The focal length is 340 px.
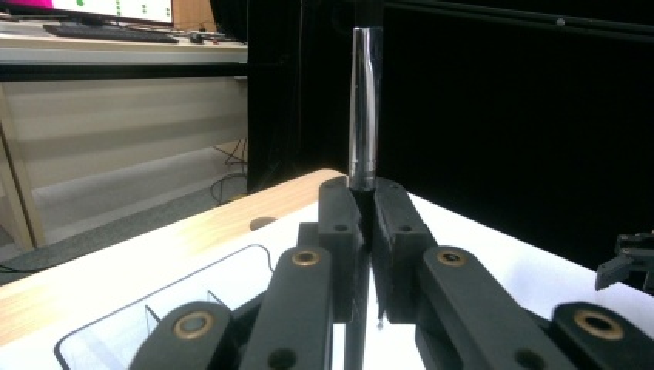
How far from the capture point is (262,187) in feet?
5.231

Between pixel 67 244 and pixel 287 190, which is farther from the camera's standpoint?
pixel 67 244

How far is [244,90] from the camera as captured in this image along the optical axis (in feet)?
5.853

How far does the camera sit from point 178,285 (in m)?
0.208

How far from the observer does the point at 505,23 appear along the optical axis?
0.937m

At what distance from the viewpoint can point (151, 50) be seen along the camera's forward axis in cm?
126.6

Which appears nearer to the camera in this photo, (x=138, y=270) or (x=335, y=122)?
(x=138, y=270)

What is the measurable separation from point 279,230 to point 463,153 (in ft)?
2.755

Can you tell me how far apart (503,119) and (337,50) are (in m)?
0.679

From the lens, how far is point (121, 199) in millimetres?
1582

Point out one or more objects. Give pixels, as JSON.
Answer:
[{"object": "pen", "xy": [363, 108]}, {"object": "box", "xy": [151, 324]}]

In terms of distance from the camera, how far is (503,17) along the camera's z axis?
3.062 ft

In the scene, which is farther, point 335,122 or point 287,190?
point 335,122

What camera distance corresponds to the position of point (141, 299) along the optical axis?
0.637 feet

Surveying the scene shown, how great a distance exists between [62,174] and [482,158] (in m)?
1.493

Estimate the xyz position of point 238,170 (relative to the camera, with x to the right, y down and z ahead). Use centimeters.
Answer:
(-56.6, -9.4, 212.5)

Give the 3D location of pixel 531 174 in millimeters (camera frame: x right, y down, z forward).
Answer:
(604, -30, 985)

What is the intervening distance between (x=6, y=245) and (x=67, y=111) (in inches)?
22.71
